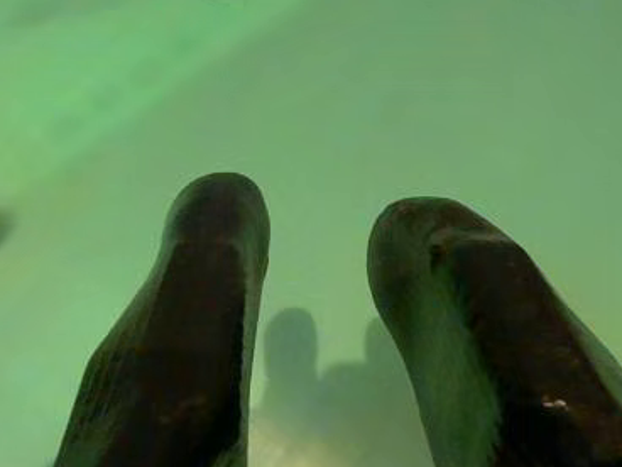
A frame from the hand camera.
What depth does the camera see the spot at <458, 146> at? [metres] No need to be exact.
Close to 0.26 metres.
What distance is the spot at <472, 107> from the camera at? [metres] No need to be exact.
0.28 metres from the camera.
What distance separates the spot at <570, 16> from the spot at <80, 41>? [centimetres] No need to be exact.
Around 22 centimetres, point to point.
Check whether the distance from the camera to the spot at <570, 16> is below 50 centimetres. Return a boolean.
True
